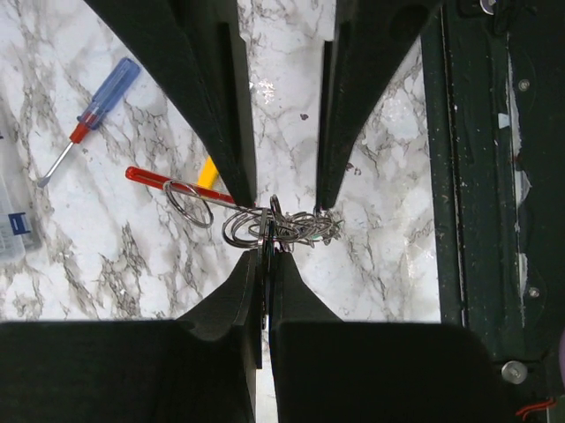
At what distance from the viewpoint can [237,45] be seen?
0.385 ft

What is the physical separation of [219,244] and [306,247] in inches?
4.29

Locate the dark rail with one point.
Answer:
(477, 177)

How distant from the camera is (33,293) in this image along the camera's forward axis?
46.1 centimetres

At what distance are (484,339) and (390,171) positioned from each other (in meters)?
0.239

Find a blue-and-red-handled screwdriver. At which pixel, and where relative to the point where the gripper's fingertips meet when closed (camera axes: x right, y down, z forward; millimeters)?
(98,101), offset (-215, -154, 258)

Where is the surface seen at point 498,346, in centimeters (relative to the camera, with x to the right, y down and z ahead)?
(26.2, 16.2, 42.2)

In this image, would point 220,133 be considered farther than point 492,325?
No

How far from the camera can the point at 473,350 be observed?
32 mm

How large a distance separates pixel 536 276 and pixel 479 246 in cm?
7.4

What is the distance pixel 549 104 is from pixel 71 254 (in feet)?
1.989

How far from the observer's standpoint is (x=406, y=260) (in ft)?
1.374

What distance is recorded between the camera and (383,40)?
0.075 metres

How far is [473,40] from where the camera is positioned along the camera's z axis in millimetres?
386

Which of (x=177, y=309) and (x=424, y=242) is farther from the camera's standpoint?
(x=177, y=309)

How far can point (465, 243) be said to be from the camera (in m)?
0.414

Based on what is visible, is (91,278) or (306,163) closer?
(306,163)

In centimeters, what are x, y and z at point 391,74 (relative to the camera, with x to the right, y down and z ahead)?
(2.6, -3.4, 8.4)

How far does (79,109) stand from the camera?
1.401 feet
